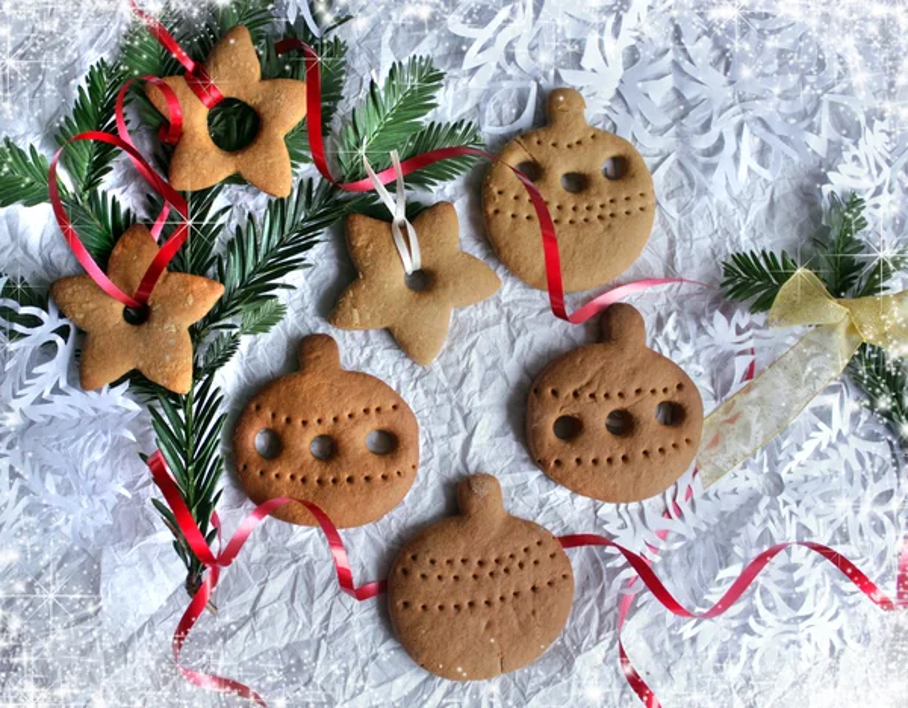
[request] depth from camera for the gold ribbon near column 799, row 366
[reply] I'd say 0.532 metres.
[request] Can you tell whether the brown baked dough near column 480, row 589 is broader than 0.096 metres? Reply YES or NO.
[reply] NO.
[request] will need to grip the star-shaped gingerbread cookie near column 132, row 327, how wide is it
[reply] 0.054 metres, roughly.
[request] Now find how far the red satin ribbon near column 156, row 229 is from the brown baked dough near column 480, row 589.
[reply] Around 0.185 metres, point to point.
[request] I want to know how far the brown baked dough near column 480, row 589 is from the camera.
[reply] Close to 0.517 metres.
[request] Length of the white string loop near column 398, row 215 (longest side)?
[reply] Somewhere around 0.047 metres.
